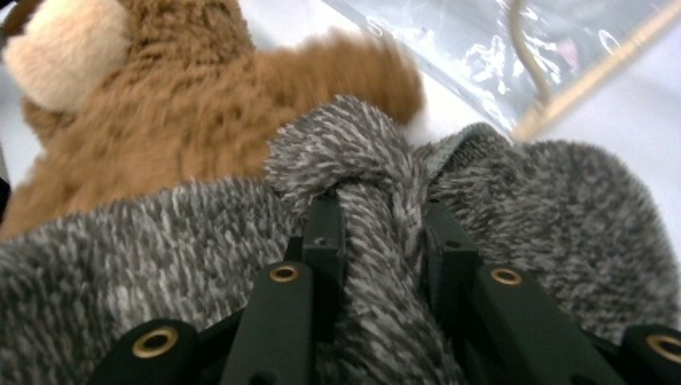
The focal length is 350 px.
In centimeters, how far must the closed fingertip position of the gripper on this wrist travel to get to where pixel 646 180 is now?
16.1

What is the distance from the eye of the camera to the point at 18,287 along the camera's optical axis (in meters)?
0.072

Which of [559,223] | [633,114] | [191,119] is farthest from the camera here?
[633,114]

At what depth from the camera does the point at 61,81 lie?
0.175 m

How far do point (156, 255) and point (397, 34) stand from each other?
24.8 cm

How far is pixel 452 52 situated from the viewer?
0.816ft

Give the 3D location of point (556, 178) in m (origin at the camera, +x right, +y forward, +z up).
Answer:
(0.064, 0.102, 0.004)

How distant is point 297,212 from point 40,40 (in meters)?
0.178

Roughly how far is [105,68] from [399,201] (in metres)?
0.176

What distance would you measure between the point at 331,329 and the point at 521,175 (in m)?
0.074

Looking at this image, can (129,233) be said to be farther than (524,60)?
No

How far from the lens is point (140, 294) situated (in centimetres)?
7.9

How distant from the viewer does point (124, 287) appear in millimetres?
80

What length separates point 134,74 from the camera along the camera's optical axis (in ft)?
0.579

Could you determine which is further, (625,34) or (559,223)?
(625,34)

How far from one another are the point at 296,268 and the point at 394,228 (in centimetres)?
2.8

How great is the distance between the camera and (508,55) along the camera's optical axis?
23.5cm

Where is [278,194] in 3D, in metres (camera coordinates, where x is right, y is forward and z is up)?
(-0.017, 0.098, -0.001)

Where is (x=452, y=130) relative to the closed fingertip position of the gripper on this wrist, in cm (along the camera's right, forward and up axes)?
(6.1, 10.4, 4.5)

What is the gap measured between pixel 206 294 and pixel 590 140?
0.211m

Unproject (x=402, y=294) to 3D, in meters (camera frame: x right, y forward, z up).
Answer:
(0.013, 0.073, -0.021)

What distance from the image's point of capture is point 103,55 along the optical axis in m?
0.177

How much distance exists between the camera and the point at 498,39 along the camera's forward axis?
0.245 metres

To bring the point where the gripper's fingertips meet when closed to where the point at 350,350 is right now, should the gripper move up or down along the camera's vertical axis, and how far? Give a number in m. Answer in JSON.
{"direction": "down", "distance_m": 0.025}

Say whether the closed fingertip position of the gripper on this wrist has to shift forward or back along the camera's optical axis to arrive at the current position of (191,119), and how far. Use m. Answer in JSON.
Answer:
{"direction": "forward", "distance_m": 0.046}

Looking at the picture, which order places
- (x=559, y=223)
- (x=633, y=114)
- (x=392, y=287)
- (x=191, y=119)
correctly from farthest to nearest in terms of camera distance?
1. (x=633, y=114)
2. (x=191, y=119)
3. (x=559, y=223)
4. (x=392, y=287)

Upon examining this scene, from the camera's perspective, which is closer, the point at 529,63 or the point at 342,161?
the point at 342,161
